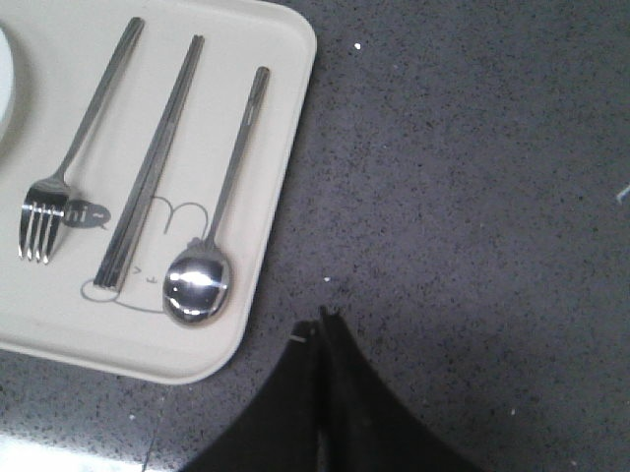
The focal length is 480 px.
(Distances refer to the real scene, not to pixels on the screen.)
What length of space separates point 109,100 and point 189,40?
0.235 ft

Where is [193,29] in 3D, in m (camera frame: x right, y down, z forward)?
(-0.085, -0.141, 0.352)

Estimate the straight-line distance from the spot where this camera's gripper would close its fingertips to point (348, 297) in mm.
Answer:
172

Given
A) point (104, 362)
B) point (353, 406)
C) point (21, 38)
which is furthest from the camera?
point (21, 38)

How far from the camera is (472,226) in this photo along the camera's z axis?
12.21 inches

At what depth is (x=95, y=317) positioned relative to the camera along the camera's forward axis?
27.2 cm

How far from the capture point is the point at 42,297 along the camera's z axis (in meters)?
0.27

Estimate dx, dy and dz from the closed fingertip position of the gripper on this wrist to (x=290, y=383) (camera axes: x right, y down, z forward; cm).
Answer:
(-0.7, -0.4, -3.2)

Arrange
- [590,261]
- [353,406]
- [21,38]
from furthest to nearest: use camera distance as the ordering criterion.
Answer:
1. [21,38]
2. [590,261]
3. [353,406]

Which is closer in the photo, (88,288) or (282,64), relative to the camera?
(88,288)

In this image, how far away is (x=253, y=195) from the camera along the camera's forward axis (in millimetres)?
306

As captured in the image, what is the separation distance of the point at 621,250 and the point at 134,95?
33.3 centimetres

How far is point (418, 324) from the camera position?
284 millimetres

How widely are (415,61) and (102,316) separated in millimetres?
272

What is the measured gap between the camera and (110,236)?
0.952ft

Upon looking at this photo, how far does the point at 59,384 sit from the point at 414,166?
0.25 m

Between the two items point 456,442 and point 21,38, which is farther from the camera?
point 21,38

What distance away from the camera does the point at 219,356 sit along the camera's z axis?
0.27m

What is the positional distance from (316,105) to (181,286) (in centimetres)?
15.5

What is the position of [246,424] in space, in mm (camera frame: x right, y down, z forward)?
(-10, 30, 73)

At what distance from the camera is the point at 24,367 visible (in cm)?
26.1

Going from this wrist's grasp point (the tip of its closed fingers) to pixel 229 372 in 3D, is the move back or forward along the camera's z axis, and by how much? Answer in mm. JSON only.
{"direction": "forward", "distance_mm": 150}

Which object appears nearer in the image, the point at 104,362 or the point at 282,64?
the point at 104,362

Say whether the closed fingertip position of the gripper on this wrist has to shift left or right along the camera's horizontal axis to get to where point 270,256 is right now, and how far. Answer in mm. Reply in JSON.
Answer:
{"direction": "left", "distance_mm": 28}

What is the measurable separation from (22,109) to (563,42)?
0.39 metres

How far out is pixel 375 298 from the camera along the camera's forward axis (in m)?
0.29

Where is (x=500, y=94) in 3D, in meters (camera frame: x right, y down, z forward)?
(0.136, -0.093, 0.351)
